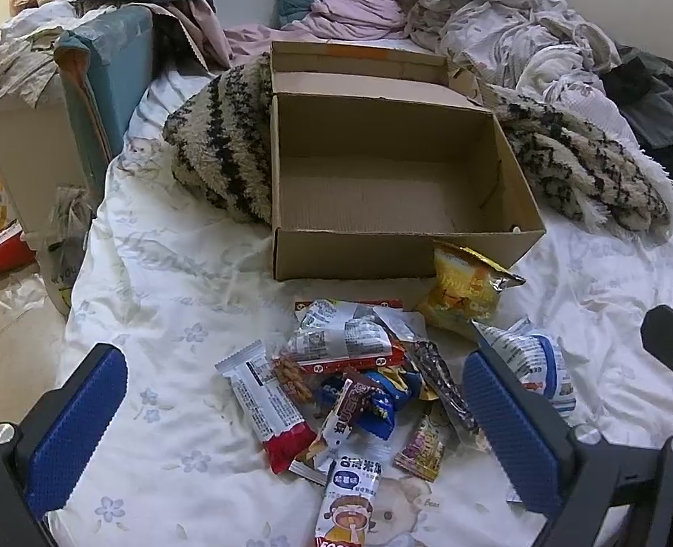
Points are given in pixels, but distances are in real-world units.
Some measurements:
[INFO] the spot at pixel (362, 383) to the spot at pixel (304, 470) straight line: 8 cm.
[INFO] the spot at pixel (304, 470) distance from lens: 26 cm.
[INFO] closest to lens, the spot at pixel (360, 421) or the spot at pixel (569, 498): The spot at pixel (569, 498).
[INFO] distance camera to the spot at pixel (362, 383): 28 cm.
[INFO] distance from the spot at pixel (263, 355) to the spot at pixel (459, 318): 17 cm.
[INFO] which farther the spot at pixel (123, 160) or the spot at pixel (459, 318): The spot at pixel (123, 160).
